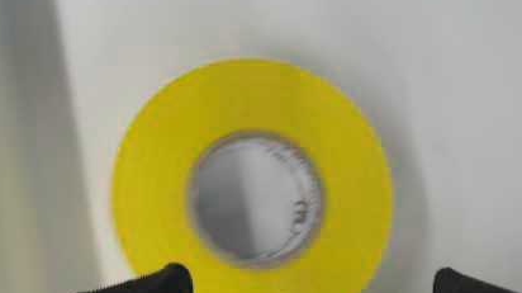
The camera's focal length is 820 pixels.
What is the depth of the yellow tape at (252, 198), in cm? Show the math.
Actual size ≈ 7.4 cm
Edges: (149, 102), (360, 290)
Size in the image = sqrt((360 - 149)^2 + (290 - 102)^2) = 283 px
Distance = focal length * actual size / size in the image = 820 * 7.4 / 283 = 21.4 cm
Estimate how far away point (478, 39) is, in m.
0.252
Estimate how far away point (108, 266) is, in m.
0.227
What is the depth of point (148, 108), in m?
0.211
